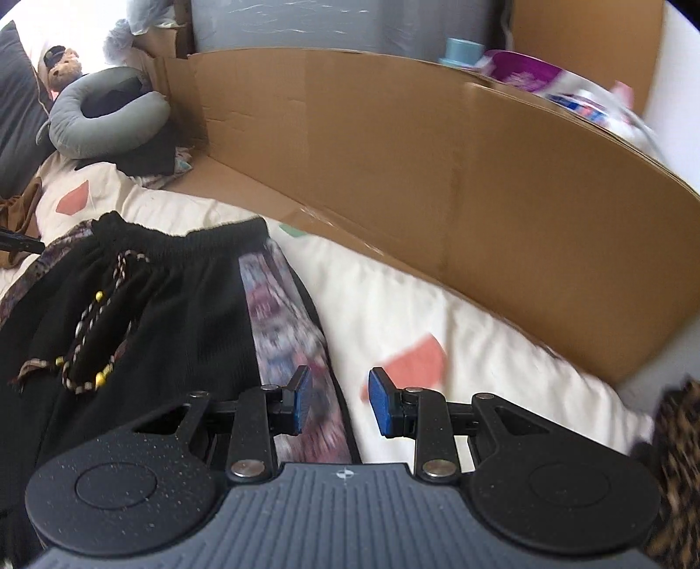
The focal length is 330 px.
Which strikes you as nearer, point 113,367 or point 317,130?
point 113,367

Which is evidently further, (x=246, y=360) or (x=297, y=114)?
(x=297, y=114)

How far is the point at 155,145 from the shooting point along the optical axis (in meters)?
0.487

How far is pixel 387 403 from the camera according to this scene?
9.9cm

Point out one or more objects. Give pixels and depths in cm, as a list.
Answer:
- cardboard wall [394,145]: 27.8 cm

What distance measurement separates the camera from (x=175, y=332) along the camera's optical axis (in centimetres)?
26.0

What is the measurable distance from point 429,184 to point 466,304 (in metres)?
0.118

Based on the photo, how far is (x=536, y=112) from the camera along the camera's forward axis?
15.6cm

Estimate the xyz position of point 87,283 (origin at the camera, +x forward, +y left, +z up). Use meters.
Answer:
(0.285, 0.304, 0.017)

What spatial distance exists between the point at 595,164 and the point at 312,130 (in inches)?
12.19

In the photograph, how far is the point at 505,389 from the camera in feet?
0.777

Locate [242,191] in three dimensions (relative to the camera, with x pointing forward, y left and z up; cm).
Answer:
(47.2, 16.8, 16.7)

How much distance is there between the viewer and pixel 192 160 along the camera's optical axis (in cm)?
54.7

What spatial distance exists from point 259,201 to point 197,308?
0.767 ft

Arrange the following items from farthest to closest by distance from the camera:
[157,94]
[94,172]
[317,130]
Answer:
1. [157,94]
2. [94,172]
3. [317,130]

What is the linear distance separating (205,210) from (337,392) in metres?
0.309

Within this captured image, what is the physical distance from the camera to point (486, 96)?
0.174m

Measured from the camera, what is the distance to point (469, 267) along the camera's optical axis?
11.50 inches
